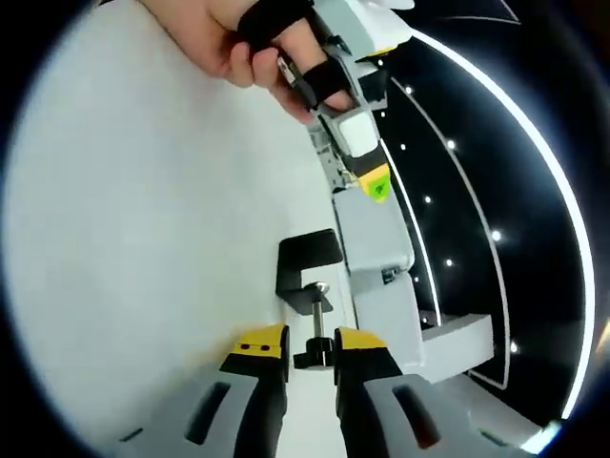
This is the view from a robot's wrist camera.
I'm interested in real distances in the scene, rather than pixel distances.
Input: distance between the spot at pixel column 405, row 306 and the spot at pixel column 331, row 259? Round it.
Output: 25 inches
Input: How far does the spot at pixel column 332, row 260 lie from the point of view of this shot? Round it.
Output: 7 inches
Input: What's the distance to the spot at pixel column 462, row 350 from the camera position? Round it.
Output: 74 inches
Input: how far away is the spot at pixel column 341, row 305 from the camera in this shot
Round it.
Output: 17 inches
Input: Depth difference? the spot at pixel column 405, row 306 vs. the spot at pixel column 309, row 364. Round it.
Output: 22 inches
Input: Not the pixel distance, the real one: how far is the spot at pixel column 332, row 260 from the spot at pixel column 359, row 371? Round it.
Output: 5 inches
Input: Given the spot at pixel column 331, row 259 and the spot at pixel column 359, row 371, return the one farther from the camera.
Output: the spot at pixel column 331, row 259
